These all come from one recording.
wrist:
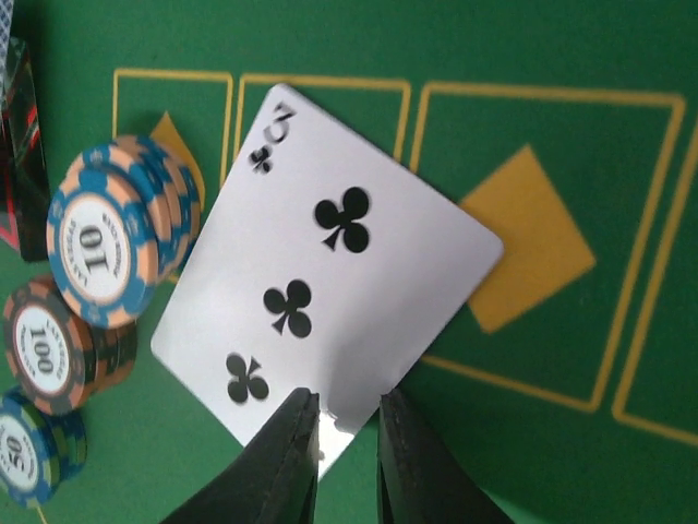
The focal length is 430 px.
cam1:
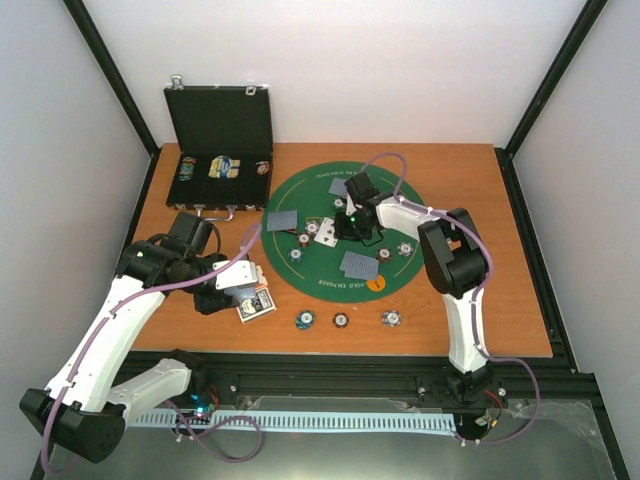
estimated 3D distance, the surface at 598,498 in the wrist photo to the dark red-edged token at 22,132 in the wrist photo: 0.181m
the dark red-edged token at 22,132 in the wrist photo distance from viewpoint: 0.134m
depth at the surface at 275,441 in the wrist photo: 0.065m
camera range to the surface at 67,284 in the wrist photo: 0.114m
